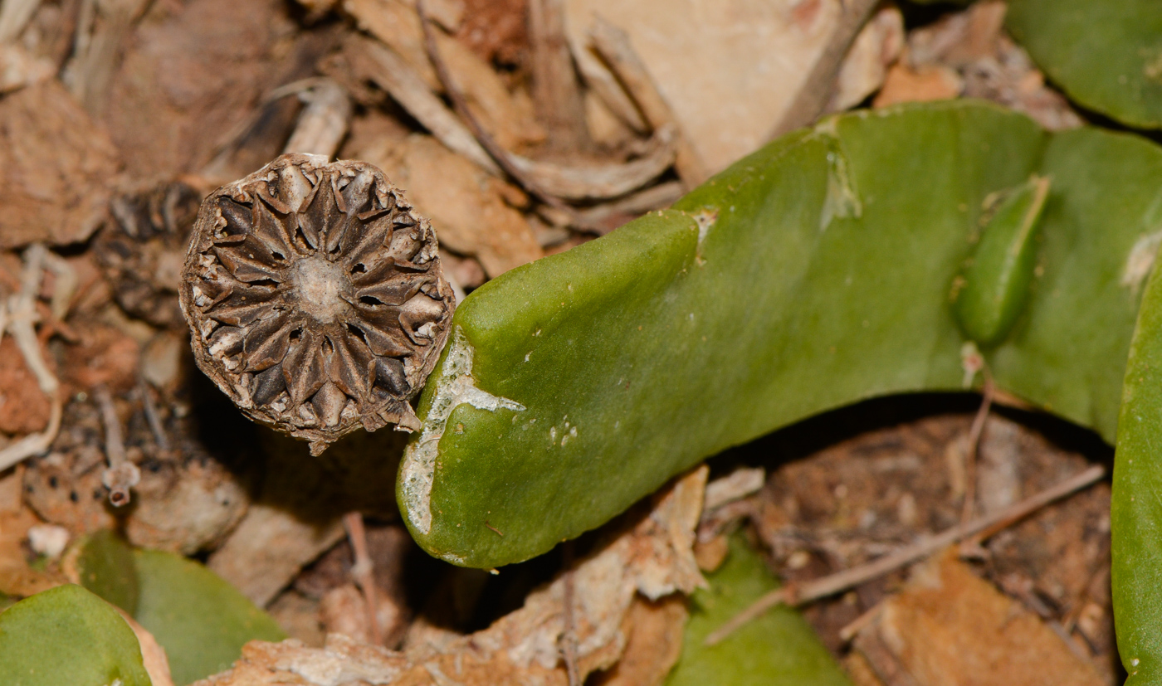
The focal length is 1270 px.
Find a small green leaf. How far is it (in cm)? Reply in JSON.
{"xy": [1002, 264], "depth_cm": 9.1}
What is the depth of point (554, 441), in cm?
7.5
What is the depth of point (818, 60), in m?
0.10
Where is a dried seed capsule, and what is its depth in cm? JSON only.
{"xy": [315, 299], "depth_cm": 7.0}
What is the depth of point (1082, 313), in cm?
9.3
